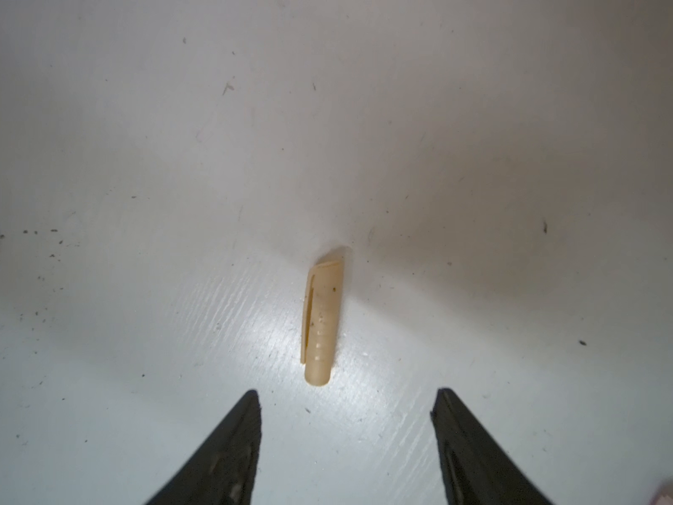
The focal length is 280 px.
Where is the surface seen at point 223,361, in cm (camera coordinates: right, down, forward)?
(-6.1, 5.5, 15.7)

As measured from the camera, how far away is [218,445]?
0.232 feet

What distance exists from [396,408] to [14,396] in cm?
23.0

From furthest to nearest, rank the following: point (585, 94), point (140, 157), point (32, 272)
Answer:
1. point (32, 272)
2. point (140, 157)
3. point (585, 94)

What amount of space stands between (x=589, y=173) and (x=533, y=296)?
0.182ft

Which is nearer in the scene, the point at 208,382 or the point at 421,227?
the point at 421,227

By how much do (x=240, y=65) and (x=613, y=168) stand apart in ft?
0.560

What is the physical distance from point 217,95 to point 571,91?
15.6 cm

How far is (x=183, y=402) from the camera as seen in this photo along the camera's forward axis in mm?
165

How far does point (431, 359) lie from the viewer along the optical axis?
0.140 m

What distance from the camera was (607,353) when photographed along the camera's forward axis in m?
0.127

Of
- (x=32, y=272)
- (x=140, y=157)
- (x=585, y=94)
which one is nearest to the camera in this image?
(x=585, y=94)

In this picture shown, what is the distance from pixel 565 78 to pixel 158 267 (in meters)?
0.208

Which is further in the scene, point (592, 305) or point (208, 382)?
point (208, 382)

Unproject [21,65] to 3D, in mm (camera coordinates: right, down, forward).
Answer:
(-157, -87, 146)

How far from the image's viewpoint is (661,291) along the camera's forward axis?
12.0cm

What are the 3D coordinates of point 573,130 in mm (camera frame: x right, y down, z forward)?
(102, -49, 115)

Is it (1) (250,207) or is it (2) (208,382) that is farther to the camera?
(2) (208,382)

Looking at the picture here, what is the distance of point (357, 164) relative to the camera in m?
0.130

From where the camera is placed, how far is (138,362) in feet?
0.542

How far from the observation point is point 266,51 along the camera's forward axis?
12.8 centimetres

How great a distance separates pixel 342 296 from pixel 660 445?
16.6 centimetres

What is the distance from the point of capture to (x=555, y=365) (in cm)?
13.2
